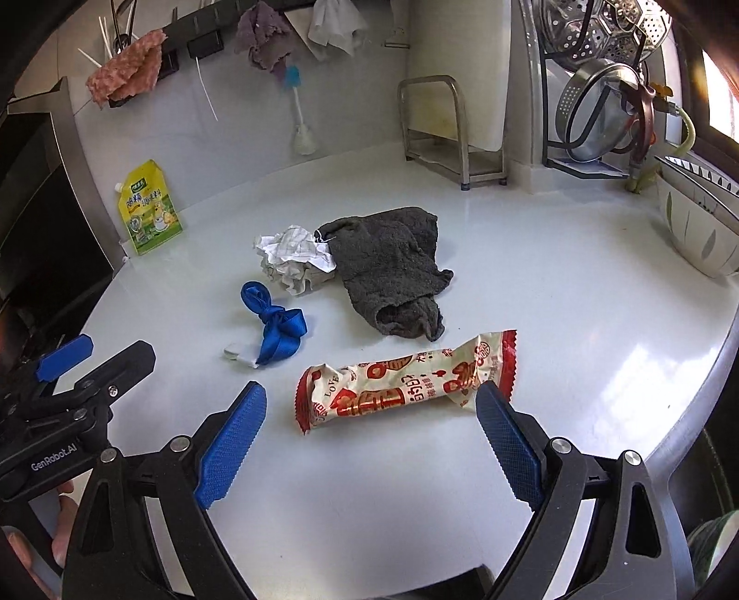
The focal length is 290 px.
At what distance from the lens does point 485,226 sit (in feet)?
0.91

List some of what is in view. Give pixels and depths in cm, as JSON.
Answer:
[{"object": "white counter", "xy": [577, 286], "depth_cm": 19.3}, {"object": "red-and-cream snack wrapper", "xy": [407, 380], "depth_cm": 13.4}]

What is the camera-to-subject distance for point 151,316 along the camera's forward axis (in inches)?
10.50

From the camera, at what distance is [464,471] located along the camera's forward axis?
0.390ft

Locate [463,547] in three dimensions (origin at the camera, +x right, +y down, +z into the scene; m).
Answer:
(0.042, 0.106, 0.091)

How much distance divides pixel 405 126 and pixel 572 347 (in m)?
0.50

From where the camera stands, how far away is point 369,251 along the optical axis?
8.21 inches

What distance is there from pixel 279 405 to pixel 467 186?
0.36 meters

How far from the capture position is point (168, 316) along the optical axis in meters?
0.26

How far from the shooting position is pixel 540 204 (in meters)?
0.31

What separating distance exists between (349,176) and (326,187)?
0.06 meters

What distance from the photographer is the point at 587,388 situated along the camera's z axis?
0.13 meters

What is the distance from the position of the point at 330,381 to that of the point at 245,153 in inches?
19.79

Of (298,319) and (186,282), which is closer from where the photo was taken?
(298,319)

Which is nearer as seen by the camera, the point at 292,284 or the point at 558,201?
the point at 292,284

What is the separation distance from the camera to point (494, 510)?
101 mm

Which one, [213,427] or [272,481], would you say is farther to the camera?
[272,481]

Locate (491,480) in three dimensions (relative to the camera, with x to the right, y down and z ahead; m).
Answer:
(0.059, 0.081, 0.112)
